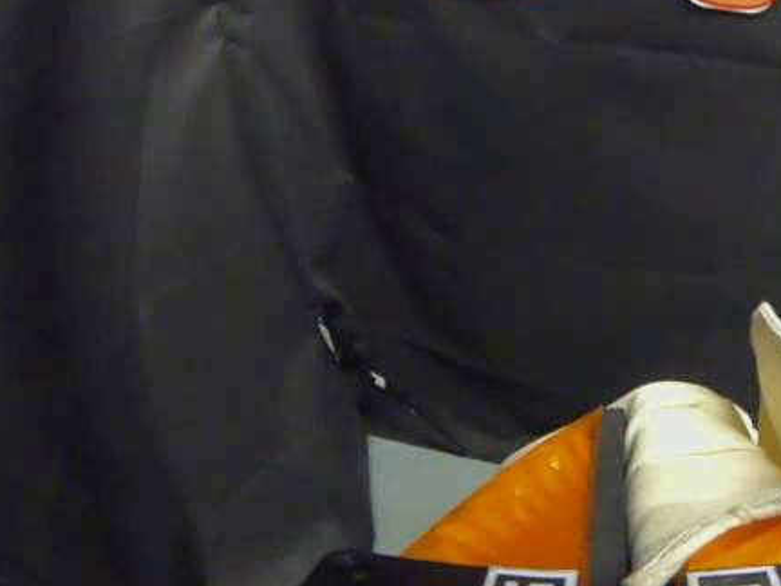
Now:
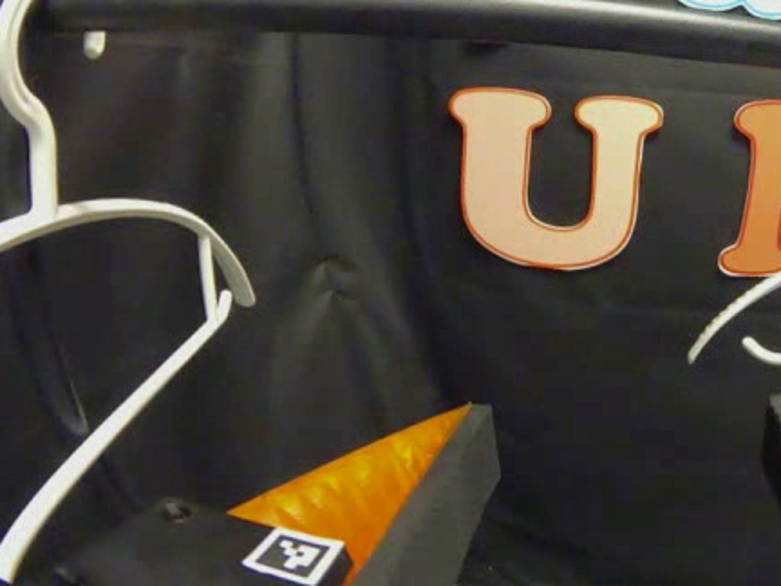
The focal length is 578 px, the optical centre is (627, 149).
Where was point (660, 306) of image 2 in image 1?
[613, 42]
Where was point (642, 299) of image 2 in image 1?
[591, 33]
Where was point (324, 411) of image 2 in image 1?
[207, 193]
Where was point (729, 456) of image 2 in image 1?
[683, 257]
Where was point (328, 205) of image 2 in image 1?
out of view
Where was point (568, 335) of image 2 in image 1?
[495, 87]
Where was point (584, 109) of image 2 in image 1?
out of view
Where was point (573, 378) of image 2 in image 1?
[500, 145]
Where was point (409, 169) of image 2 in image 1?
out of view
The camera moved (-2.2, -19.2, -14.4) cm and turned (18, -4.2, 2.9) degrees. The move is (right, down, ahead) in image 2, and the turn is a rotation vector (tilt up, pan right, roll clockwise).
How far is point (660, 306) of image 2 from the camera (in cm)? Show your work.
In image 1: (613, 42)
Lens distortion: too large to triangulate
Depth ≈ 89.6 cm
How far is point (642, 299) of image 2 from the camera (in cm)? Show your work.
In image 1: (591, 33)
Lens distortion: too large to triangulate
Depth ≈ 89.6 cm
